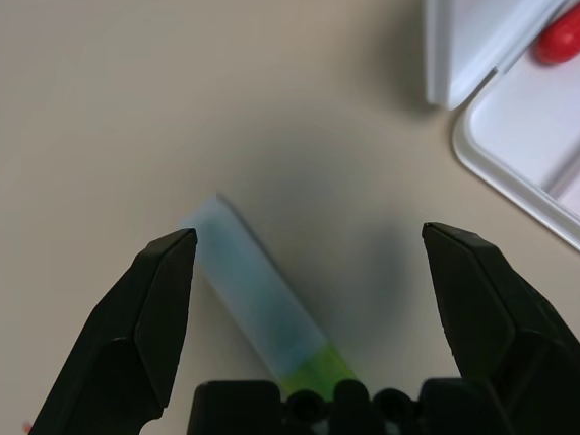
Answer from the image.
What's the camera's distance to the translucent white-to-green stick at <262, 309> in centimetres?
16.0
Kindly provide the distance between point <102, 291> and the translucent white-to-green stick at <262, 309>. Give it in centimetres.
7.3
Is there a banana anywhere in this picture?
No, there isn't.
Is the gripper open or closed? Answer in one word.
Open
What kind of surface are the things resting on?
A plain beige surface
If you measured straight from point <348, 91> to point <3, 328> with a ruler, what would you get in centimetres?
18.6
